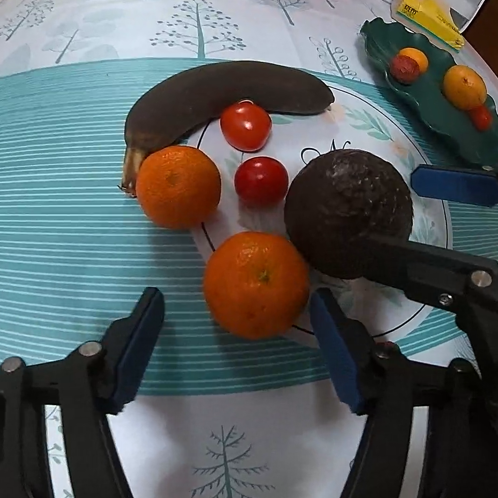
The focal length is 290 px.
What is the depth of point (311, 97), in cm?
17.5
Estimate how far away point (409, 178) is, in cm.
18.7
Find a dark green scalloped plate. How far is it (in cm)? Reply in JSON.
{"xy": [392, 38], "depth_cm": 26.8}
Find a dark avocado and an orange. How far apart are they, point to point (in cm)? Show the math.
Dark avocado: pixel (347, 193), depth ≈ 10.4 cm
Orange: pixel (257, 284), depth ≈ 10.3 cm
Gap across the image ≈ 4.9 cm
Depth gap = 10.4 - 10.3 = 0.1 cm
Total distance = sqrt(gap across the image^2 + depth gap^2) = sqrt(4.9^2 + 0.1^2) = 4.9 cm
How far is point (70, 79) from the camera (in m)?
0.177
